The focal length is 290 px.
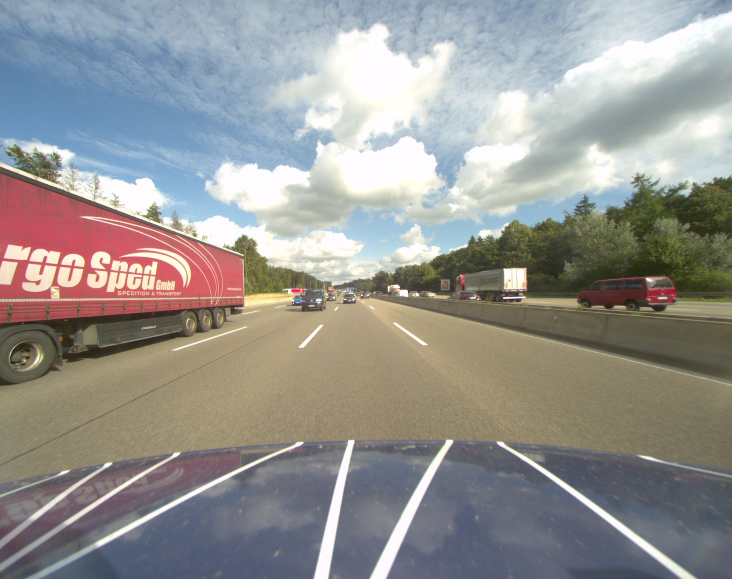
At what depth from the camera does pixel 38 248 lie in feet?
18.0

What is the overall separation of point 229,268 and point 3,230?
9629 millimetres

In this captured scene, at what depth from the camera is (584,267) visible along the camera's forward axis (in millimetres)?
44245

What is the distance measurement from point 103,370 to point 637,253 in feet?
171

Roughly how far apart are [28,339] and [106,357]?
10.3 ft

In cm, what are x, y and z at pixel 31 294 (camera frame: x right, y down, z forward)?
(-652, 11, 530)

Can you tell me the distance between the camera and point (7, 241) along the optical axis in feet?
16.3

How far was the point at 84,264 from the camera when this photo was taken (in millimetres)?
6459

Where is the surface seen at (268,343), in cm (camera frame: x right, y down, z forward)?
(-341, 186, 990)

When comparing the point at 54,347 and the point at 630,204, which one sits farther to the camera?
the point at 630,204

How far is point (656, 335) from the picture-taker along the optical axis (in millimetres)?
6512

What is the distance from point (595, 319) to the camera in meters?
8.12

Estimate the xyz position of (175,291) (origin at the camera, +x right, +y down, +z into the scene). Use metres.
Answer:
(-6.82, 0.07, 10.01)

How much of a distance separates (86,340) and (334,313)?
1582 cm

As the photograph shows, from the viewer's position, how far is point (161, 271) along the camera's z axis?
363 inches

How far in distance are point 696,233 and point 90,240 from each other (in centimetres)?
6139

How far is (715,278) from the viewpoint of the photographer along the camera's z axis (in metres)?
28.8

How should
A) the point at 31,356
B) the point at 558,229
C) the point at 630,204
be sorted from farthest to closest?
the point at 558,229 → the point at 630,204 → the point at 31,356

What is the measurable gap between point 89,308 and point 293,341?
5540 millimetres

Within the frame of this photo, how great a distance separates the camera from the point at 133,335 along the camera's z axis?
26.0 ft

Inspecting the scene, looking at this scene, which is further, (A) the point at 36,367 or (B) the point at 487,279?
(B) the point at 487,279

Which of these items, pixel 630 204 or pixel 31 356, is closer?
pixel 31 356

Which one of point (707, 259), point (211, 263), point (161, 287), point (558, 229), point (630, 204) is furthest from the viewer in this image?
point (558, 229)
